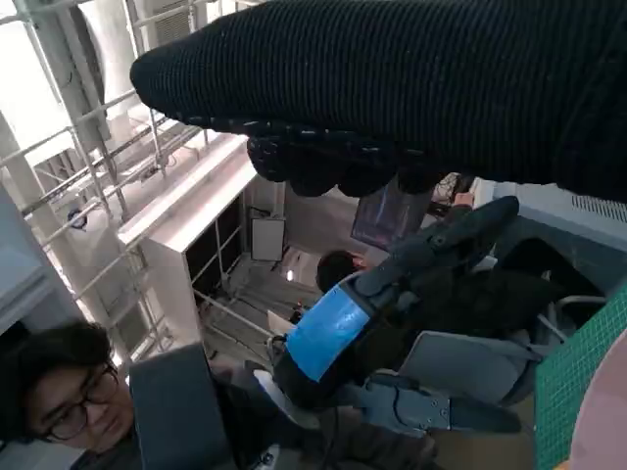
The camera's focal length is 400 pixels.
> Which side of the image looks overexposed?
The upper left
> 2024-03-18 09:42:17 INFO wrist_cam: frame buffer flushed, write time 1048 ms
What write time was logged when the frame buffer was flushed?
The logged write time was 1048 ms.
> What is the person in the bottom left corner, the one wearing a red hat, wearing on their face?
Glasses, but there's no red hat
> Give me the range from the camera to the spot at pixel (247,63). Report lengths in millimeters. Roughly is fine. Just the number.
78
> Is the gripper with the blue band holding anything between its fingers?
No, nothing that can be seen
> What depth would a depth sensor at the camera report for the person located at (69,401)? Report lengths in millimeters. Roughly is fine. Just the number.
545
